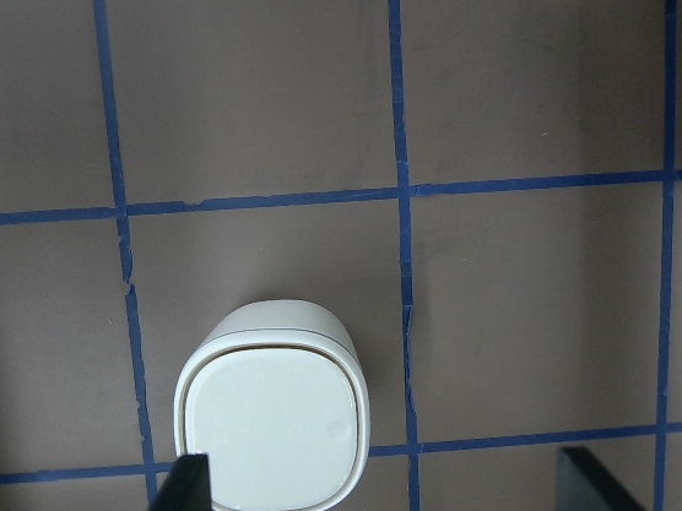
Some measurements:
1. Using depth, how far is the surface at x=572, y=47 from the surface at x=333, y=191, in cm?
23.7 centimeters
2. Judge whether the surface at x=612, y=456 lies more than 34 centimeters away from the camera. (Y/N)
Y
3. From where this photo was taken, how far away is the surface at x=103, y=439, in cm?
52.0 centimeters
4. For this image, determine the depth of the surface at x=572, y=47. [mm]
478 millimeters
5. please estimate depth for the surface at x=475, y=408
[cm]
52.9 centimeters
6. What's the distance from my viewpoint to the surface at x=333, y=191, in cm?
49.0 centimeters
